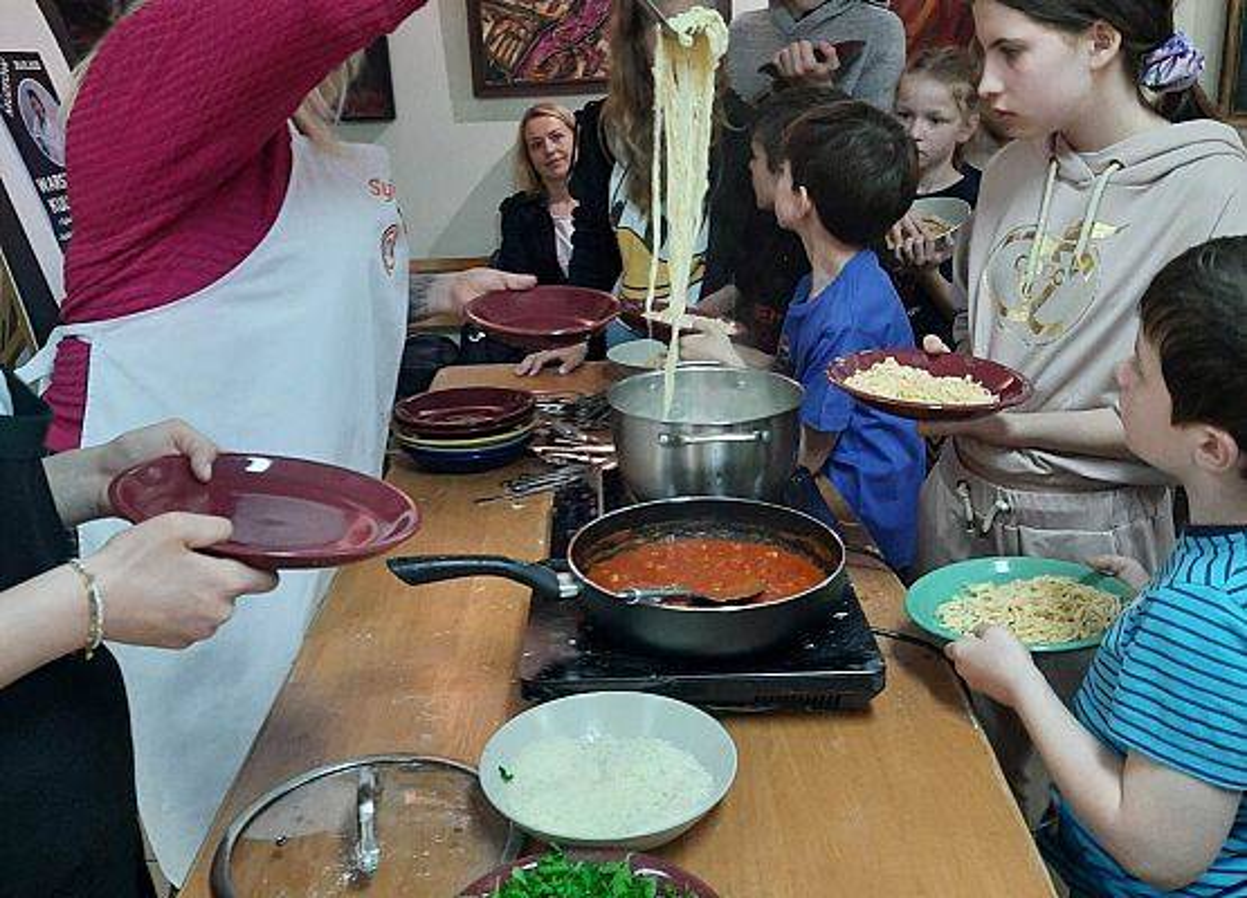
- From the camera, how far is the white plate at 616,726? Reply in plain English.
- From where the picture was taken, the white plate at 616,726 is about 1.48 meters away.
- From the camera, how far is the plate of spaghetti at 1018,600? Reply in plain English.
- From where the picture was taken, the plate of spaghetti at 1018,600 is about 1.74 meters away.
- From the camera, how far is the spot at pixel 194,748? Reply in plain English.
- From where the picture was taken, the spot at pixel 194,748 is about 1.84 meters away.
